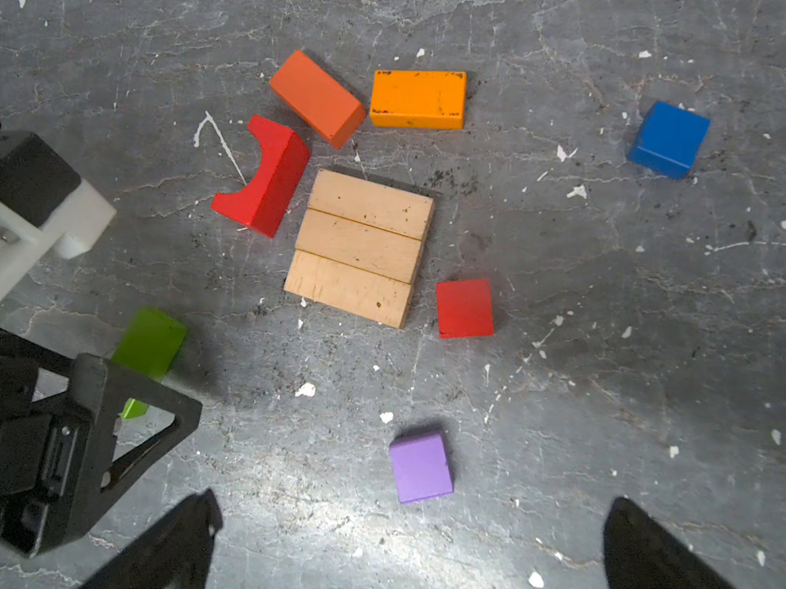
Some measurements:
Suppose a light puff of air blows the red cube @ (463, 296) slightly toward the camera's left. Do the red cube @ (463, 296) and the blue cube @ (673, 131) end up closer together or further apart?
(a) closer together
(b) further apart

b

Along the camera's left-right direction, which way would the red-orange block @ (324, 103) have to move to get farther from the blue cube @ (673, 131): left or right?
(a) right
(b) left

b

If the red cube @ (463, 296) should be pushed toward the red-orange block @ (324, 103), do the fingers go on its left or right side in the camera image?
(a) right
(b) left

a

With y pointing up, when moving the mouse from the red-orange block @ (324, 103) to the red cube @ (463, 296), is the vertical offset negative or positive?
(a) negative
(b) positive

a

